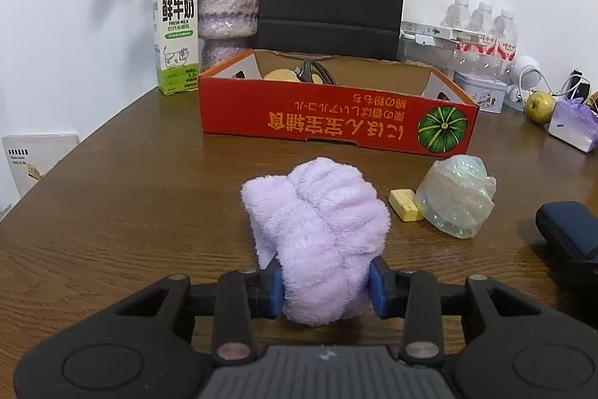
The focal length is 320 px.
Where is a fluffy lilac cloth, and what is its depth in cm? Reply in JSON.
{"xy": [320, 223], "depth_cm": 13.4}
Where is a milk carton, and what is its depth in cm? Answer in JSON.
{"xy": [175, 33], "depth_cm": 46.7}
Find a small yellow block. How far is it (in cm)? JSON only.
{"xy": [404, 205], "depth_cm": 25.6}
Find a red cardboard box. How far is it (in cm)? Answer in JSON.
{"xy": [335, 117], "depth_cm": 35.2}
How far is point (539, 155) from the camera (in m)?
0.422
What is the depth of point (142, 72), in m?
0.642
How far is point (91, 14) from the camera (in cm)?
55.0
